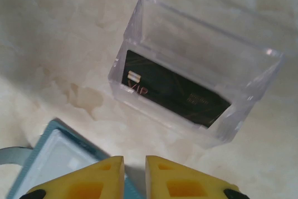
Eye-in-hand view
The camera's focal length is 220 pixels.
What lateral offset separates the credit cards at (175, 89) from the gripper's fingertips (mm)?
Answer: right: 33 mm
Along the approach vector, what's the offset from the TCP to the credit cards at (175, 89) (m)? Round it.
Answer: around 0.08 m
